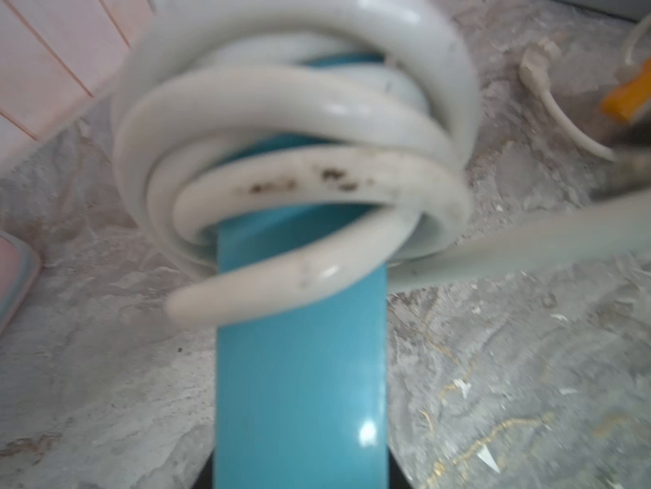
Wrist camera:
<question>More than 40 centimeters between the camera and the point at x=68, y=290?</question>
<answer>Nope.</answer>
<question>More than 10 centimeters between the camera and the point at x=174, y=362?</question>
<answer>Yep.</answer>
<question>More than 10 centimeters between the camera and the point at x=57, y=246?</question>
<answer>Yep.</answer>
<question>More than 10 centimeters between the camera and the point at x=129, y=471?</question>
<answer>Yep.</answer>
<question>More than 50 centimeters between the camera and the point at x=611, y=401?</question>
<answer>Nope.</answer>
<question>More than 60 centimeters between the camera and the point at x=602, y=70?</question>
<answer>Nope.</answer>
